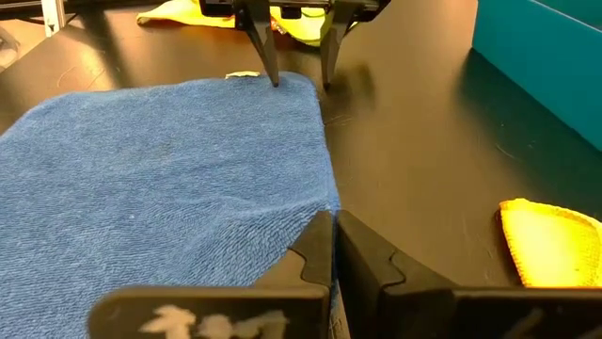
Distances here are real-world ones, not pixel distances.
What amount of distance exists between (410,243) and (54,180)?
250 millimetres

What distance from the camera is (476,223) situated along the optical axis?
17.6cm

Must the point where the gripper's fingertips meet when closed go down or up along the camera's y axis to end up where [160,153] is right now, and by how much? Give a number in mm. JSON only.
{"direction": "up", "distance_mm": 33}

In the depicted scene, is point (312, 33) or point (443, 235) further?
point (312, 33)

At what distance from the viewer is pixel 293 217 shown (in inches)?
6.96

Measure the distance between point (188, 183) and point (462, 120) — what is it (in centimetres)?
22.0

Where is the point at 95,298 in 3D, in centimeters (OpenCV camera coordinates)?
(-10.7, 6.6, 15.6)

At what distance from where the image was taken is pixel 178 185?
21.1 cm

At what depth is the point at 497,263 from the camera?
15.8 cm

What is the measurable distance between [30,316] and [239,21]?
263 mm

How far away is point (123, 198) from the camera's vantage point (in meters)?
0.205

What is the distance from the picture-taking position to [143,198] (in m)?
0.204

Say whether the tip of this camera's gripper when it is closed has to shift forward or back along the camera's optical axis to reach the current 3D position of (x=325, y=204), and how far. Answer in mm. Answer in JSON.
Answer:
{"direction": "forward", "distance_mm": 76}

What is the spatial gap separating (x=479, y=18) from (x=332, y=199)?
0.272 meters

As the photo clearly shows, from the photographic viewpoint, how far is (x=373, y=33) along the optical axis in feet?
1.266

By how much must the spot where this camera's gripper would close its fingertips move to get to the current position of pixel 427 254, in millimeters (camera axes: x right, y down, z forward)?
(57, 27, 54)

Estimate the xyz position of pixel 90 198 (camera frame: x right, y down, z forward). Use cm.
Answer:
(-14.5, 1.9, 20.7)

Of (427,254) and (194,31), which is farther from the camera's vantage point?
(194,31)

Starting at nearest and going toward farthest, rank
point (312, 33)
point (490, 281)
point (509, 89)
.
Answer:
point (490, 281), point (509, 89), point (312, 33)

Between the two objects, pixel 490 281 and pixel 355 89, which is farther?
pixel 355 89

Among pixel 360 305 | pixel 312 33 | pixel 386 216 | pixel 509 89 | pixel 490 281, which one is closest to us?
pixel 360 305

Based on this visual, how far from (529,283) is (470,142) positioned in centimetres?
11.5

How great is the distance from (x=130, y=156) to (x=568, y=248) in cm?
28.6

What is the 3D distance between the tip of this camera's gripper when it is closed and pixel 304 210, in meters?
0.072

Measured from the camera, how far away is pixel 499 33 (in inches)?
11.49

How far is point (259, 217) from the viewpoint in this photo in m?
0.180

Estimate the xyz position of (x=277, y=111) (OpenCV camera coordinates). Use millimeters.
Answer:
(-23, -52, 269)
